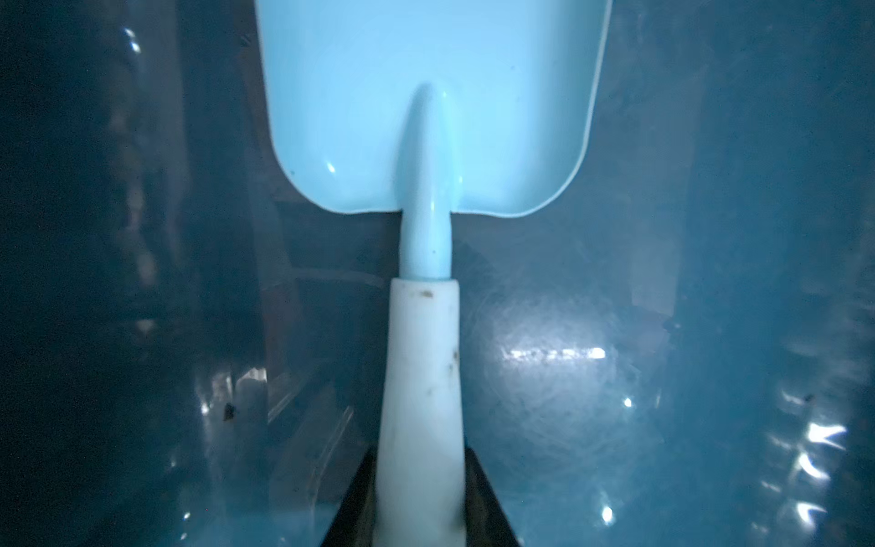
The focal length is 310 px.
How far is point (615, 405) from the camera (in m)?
0.098
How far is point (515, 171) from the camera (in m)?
0.082
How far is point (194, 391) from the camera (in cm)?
9.0
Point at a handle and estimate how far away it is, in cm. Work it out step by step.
Position in the image: (420, 452)
Endpoints: (382, 412), (461, 412)
Size in pixels = 461 - 382 = 79 px
Physical size: about 1.9 cm
Distance from the camera = focal length * physical size / size in pixels = 310 * 1.9 / 79 = 7.5 cm
